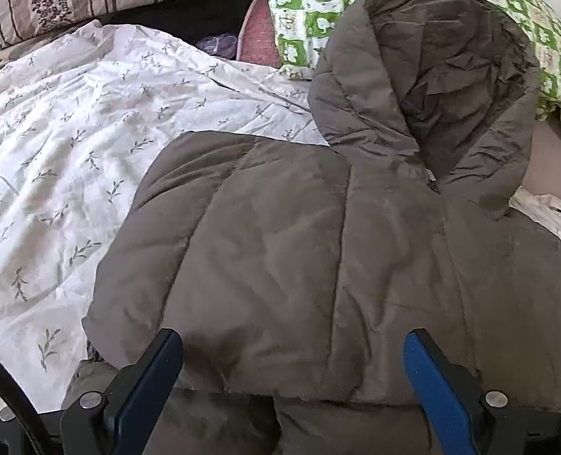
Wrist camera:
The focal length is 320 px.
The distance from the camera to the spot at <118, 156> is 27.2 centimetres.
The distance from the camera to the spot at <143, 364> is 8.4 centimetres.
The distance from the camera to the spot at <471, 405> is 6.2 centimetres.
